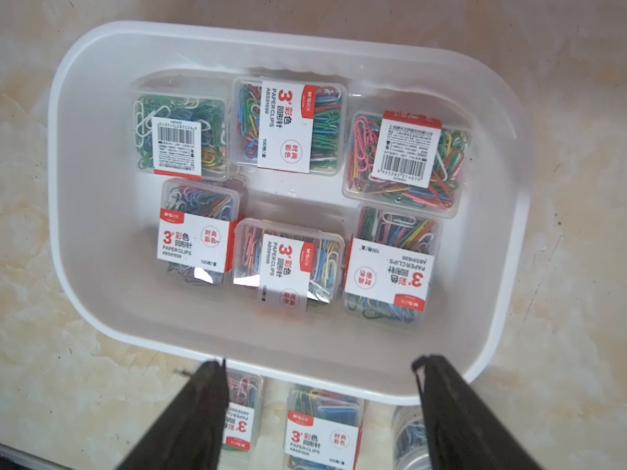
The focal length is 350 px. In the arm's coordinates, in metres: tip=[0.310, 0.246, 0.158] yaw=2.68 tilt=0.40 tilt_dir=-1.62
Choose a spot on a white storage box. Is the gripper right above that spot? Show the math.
White storage box: at (324, 348)
Spot straight below the gripper: (354, 258)
Offset right in the image ~ -0.016 m
Offset up in the image ~ -0.051 m
Image right, in the arm's axes = (cos(yaw), sin(yaw)) = (cos(2.68), sin(2.68)) = (-0.895, 0.445)
Image up, in the arm's axes = (-sin(yaw), cos(yaw)) = (-0.445, -0.895)
Move = offset right * image right + offset up * image up = -0.016 * (-0.895, 0.445) + (-0.051) * (-0.445, -0.895) = (0.037, 0.039) m
Goal = tip + move = (0.310, 0.246) + (0.037, 0.039) = (0.347, 0.285) m
Distance to move = sqrt(0.037**2 + 0.039**2) = 0.054 m
Lined up (within 0.02 m)? 0.054 >= 0.02, so no
